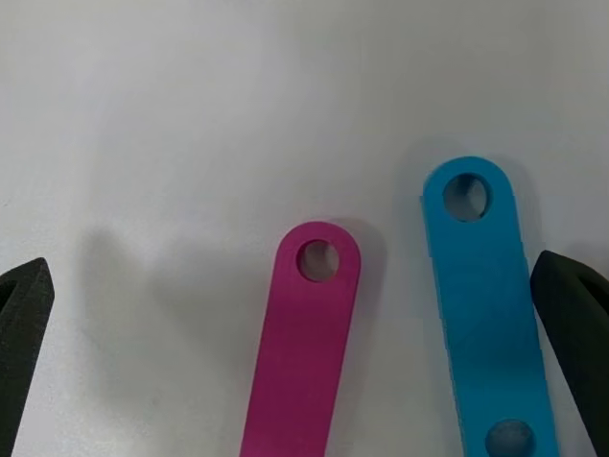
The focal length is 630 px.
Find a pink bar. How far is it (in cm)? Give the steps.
Location: (309, 308)
Opposite edges: (246, 424), (326, 438)
Size in the image = sqrt((326 - 246)**2 + (438 - 424)**2) = 81 px
Real size ~ 1.7 cm
Distance = focal length * real size / size in the image = 630 * 1.7 / 81 = 13.2 cm
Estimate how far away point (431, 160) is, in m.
0.14
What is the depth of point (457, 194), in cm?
13.3
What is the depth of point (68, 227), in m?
0.15
